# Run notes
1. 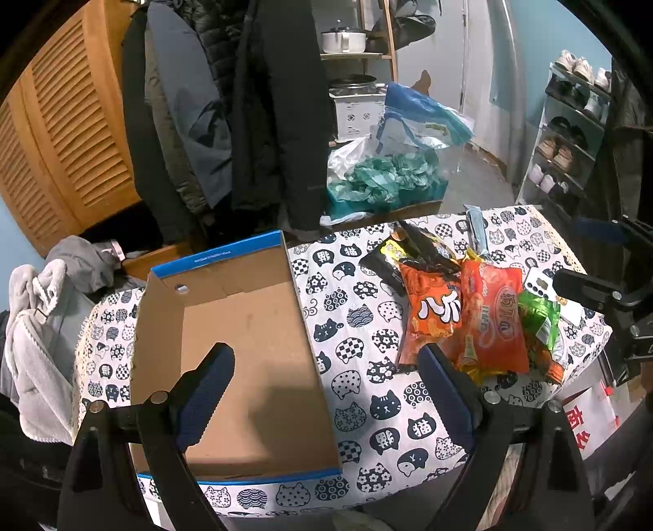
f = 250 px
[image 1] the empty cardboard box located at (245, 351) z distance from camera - 13.9 inches
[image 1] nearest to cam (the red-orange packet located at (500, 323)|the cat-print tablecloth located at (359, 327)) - the red-orange packet
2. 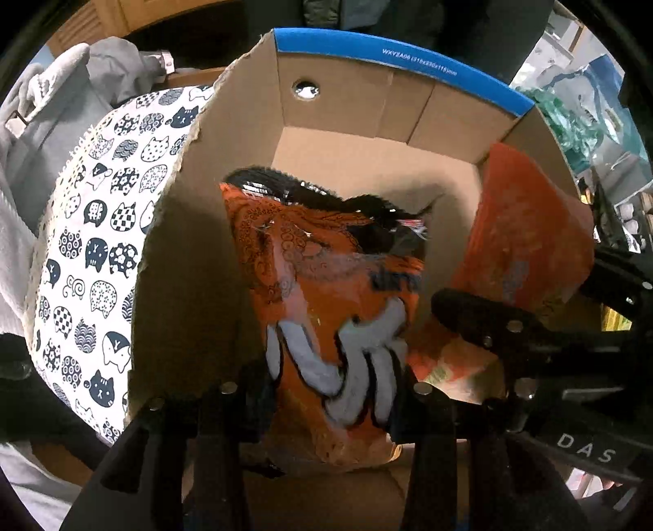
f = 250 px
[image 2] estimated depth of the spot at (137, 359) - 2.4 inches
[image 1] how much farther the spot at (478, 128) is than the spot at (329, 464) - 44.1 inches
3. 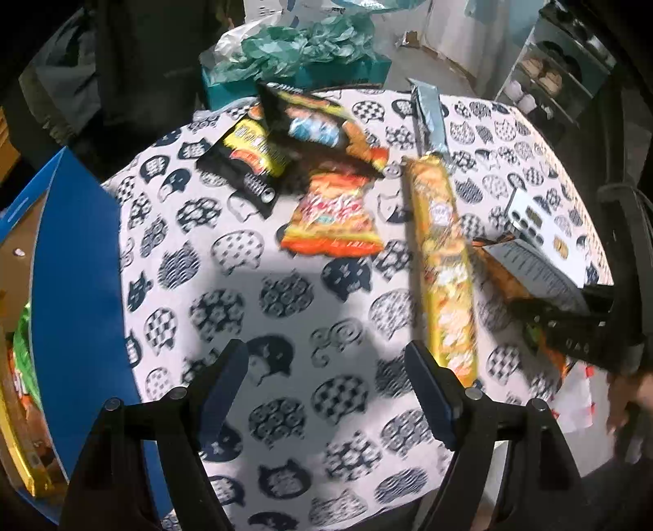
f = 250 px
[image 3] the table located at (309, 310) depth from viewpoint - 7.3 inches
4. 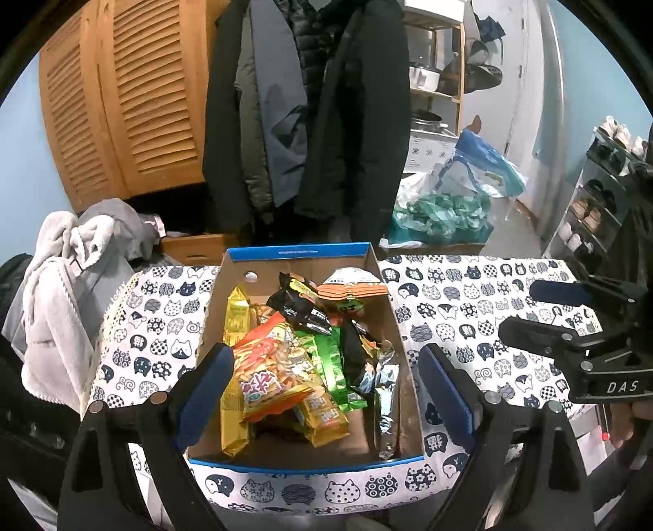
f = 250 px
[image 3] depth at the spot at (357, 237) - 7.3 inches
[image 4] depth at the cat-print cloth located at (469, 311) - 16.6 inches
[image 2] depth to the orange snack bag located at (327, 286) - 3.0 inches
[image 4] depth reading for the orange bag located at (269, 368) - 8.1 inches
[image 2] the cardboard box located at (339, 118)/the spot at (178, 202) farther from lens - the cardboard box located at (339, 118)
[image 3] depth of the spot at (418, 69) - 37.7 inches
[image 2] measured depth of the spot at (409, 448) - 6.2 inches
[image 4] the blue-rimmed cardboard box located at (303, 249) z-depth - 14.8 inches
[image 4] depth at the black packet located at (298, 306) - 12.1 inches
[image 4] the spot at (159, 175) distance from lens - 24.2 inches
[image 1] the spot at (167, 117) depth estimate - 15.4 inches
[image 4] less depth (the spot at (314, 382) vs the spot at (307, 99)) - the spot at (314, 382)
